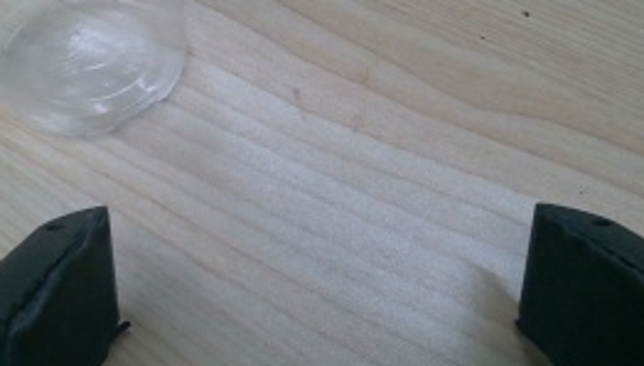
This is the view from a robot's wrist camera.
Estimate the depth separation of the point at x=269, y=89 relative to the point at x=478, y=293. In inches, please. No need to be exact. 1 inch
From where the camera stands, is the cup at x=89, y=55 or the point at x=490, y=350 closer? The point at x=490, y=350
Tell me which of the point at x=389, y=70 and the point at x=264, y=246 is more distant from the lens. The point at x=389, y=70
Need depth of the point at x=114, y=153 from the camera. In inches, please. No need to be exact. 5 inches
